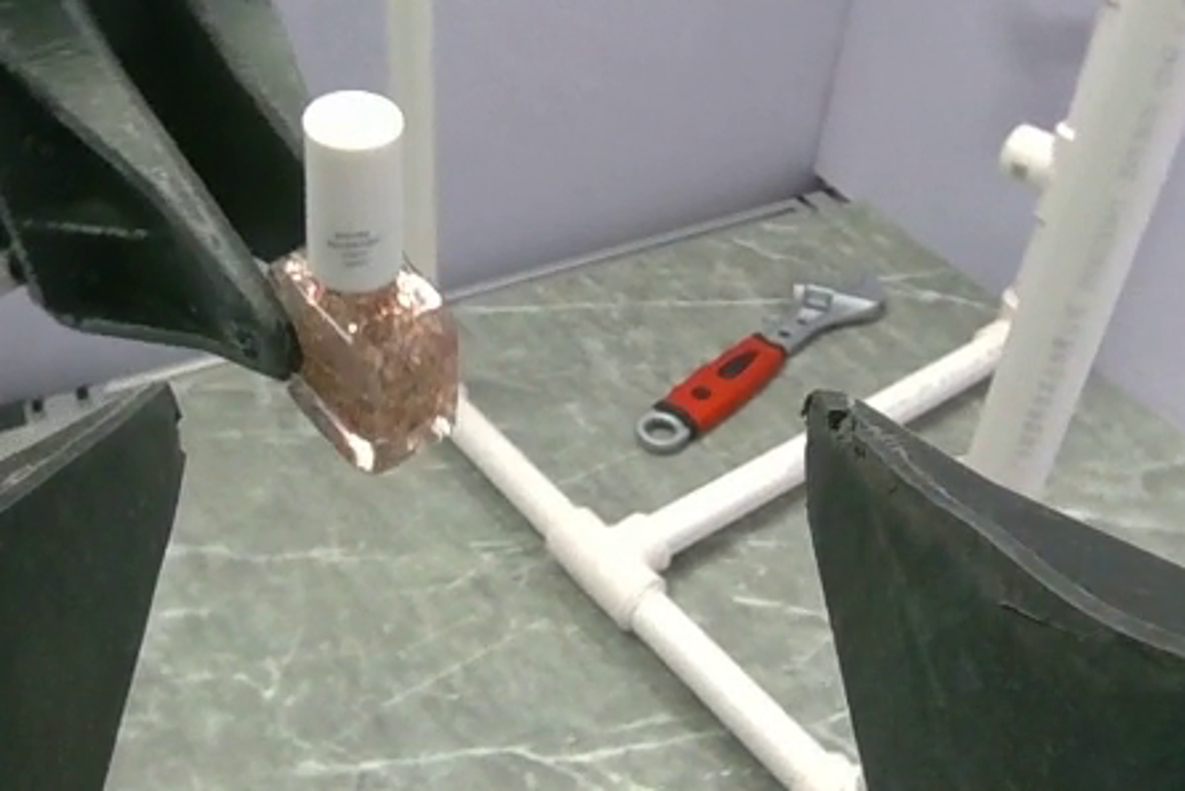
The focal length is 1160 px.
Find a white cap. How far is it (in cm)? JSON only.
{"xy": [352, 123], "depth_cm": 17.9}
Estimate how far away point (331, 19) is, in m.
0.754
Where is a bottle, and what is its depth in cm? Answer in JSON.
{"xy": [376, 379], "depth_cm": 19.7}
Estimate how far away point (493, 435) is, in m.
0.701
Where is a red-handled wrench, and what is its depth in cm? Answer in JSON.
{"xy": [728, 379], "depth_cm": 76.1}
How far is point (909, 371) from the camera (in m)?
0.792
